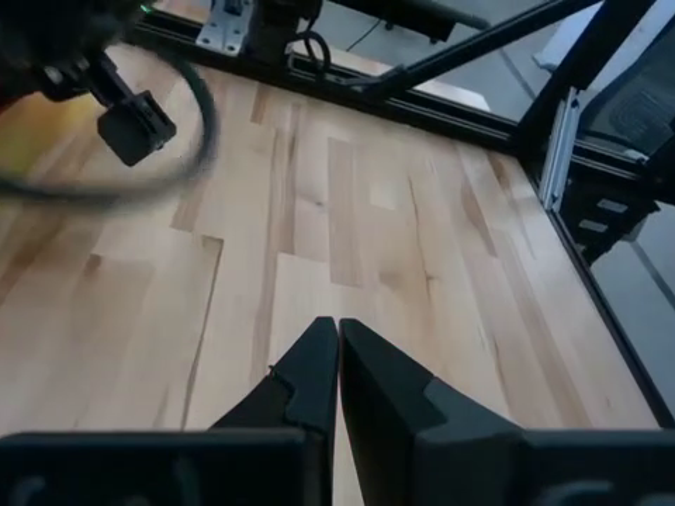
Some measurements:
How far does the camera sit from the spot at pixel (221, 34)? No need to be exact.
0.53 meters

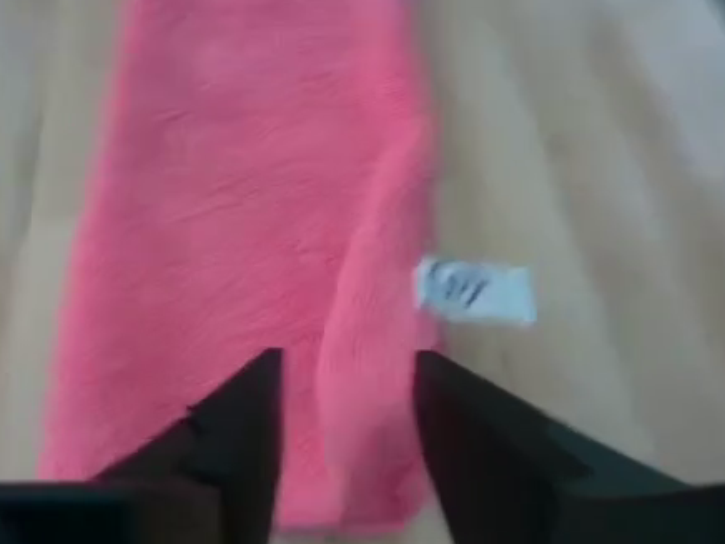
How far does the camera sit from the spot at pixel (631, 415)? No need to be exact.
0.21 meters

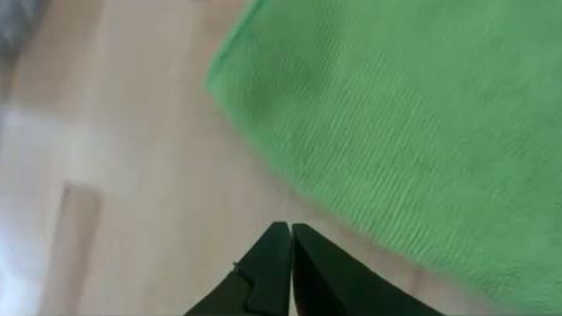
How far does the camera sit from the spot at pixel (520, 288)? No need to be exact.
0.14 meters

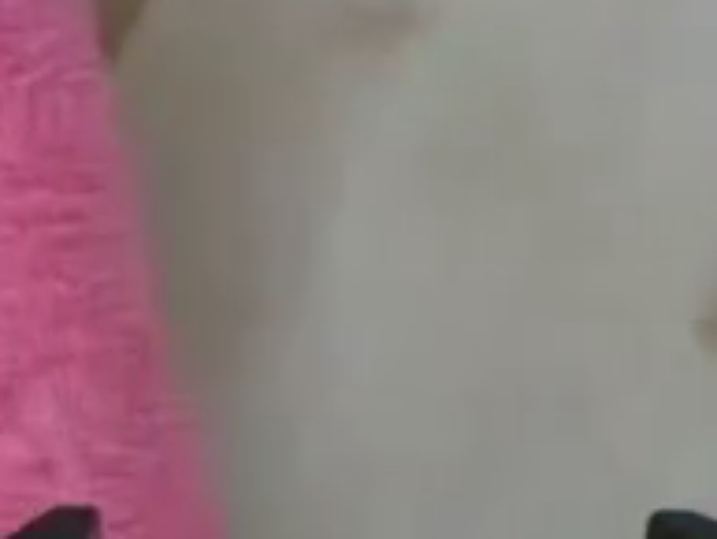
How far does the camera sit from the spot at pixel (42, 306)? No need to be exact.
0.15 meters

